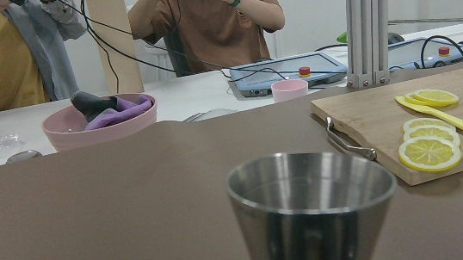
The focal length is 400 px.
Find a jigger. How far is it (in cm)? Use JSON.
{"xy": [305, 231], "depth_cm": 14.8}
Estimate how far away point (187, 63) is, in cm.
163.1
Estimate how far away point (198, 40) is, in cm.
160.8
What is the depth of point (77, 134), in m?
0.631
